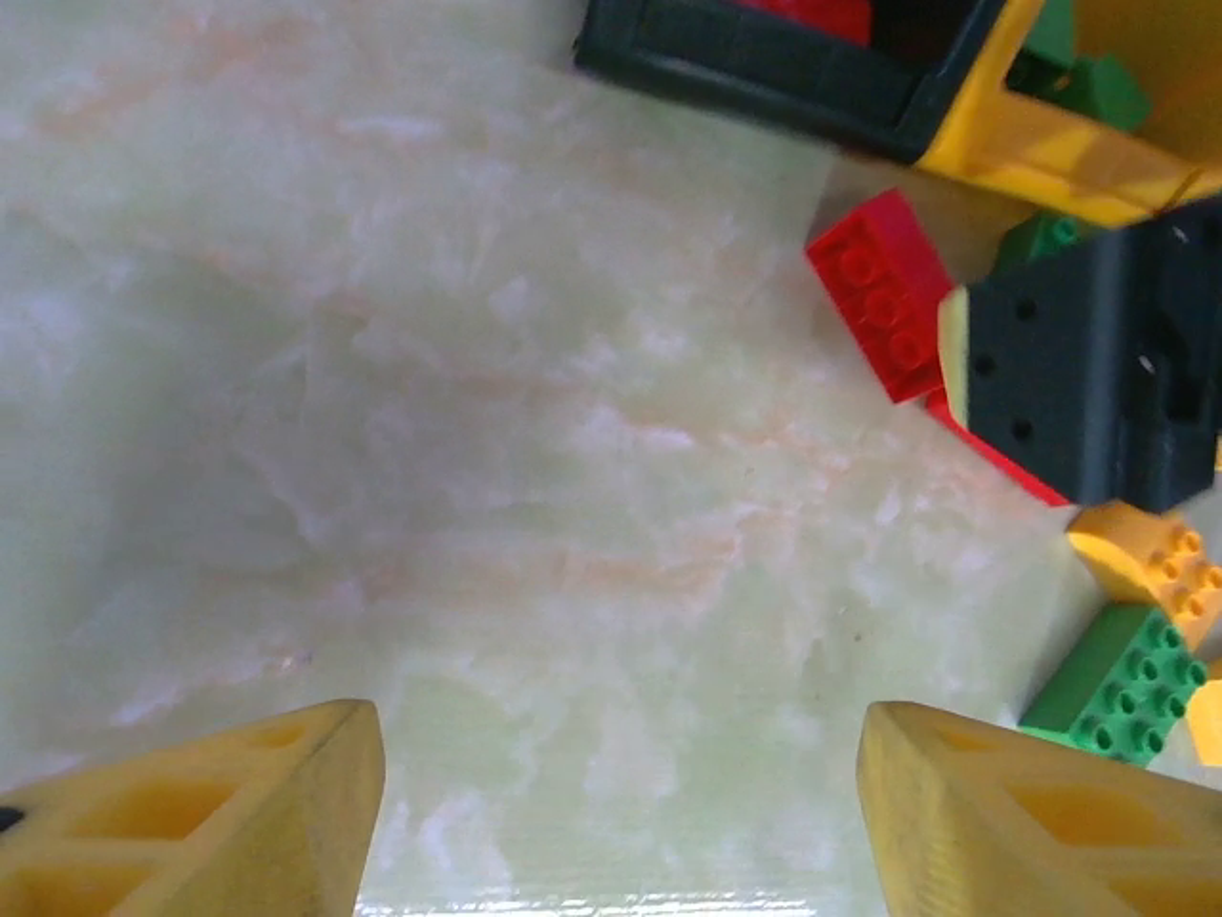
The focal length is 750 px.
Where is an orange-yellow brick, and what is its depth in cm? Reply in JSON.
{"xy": [1146, 564], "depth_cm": 26.3}
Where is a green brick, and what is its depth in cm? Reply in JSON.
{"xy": [1127, 679], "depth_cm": 25.0}
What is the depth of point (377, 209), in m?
0.216
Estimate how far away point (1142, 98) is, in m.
0.285
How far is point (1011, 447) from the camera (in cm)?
17.7
